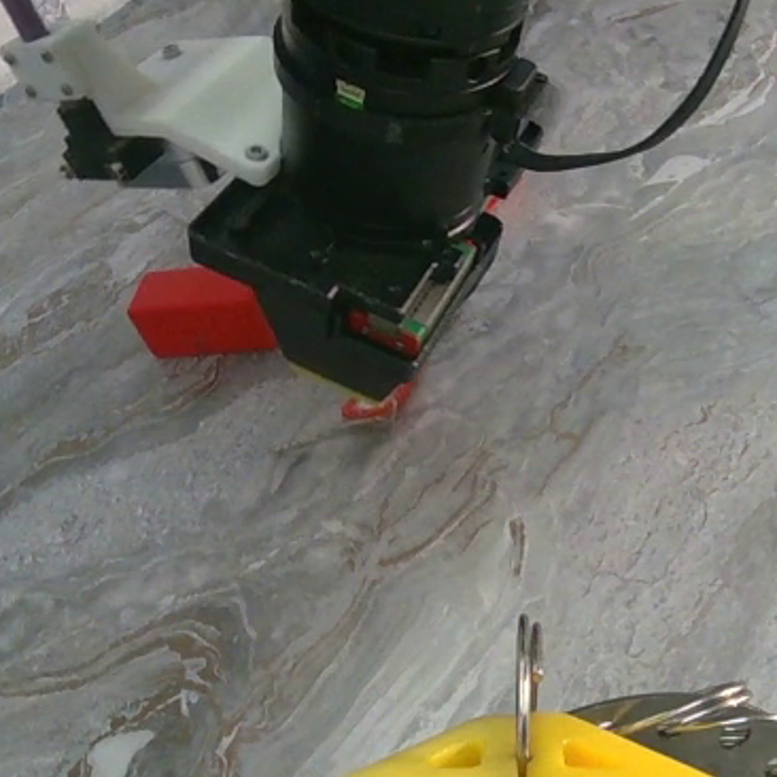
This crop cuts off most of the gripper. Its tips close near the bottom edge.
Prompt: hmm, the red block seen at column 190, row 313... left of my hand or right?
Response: Pretty sure it's left.

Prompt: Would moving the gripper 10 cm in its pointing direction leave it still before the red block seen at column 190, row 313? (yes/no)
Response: Yes

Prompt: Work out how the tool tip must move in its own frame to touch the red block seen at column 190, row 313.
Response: Go 14.5 cm left, 3.2 cm down and 28.9 cm forward.

